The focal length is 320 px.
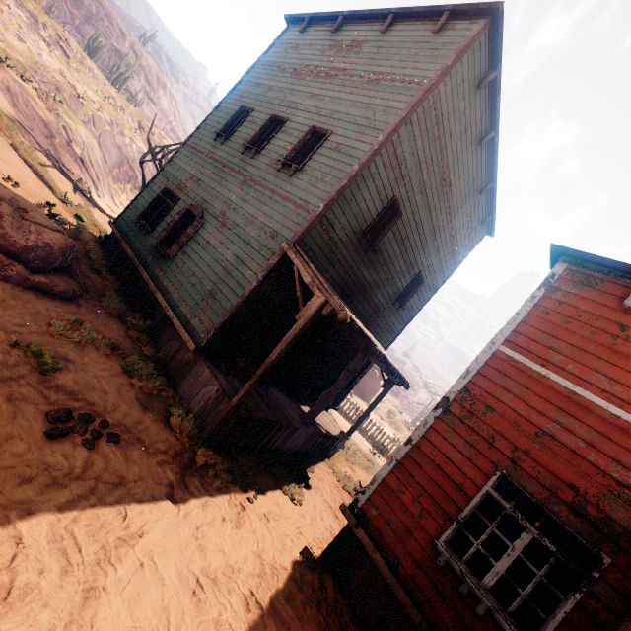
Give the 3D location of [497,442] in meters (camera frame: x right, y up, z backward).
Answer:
(2.90, -2.02, -5.03)

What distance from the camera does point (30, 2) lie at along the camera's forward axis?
2450cm

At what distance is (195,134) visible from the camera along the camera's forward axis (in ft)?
38.4

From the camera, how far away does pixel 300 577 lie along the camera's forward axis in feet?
15.9

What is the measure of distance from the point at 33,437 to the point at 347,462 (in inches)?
388

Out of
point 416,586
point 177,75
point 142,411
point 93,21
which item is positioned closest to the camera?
point 416,586

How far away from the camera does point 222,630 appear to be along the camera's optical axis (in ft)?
11.0

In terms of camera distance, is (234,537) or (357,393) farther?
(357,393)

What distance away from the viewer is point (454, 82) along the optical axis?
24.9ft

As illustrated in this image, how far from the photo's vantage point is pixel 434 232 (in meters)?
10.8

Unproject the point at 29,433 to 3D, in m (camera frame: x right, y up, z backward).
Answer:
(-3.32, -1.37, -3.66)

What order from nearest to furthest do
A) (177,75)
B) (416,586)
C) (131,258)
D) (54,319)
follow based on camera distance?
(416,586) → (54,319) → (131,258) → (177,75)

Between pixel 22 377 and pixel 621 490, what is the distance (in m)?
8.08

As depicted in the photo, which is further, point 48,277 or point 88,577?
point 48,277

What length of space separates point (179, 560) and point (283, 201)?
7110mm

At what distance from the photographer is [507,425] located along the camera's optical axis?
16.6ft

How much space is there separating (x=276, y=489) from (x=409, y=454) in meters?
2.83

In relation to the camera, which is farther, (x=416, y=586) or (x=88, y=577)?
(x=416, y=586)

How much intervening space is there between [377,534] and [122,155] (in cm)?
3238

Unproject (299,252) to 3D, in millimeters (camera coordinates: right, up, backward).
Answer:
(-383, 1473, -7422)

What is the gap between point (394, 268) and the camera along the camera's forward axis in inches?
414

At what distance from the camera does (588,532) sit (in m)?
4.05

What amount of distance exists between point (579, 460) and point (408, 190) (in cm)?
706
